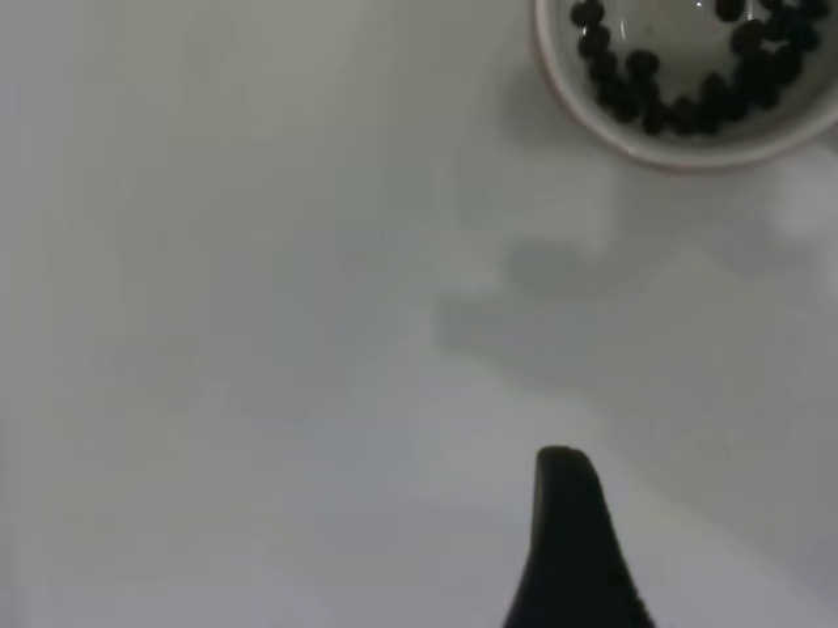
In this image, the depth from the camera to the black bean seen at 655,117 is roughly 10.4 inches.
